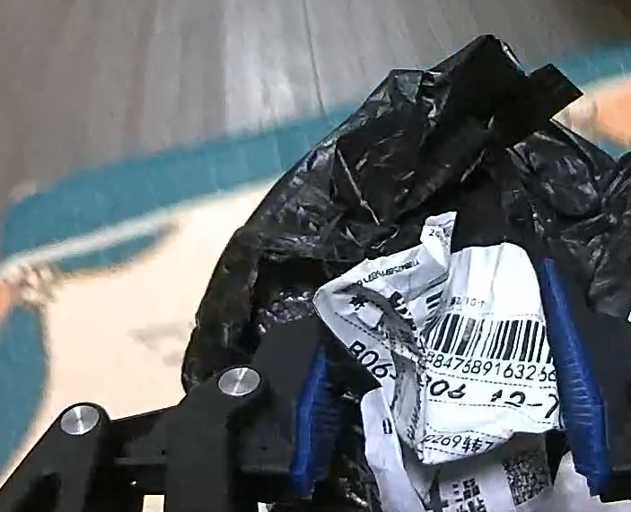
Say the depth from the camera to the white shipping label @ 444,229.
Around 13.3cm.
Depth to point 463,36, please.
Its depth is about 62.0cm.
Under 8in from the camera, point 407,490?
yes
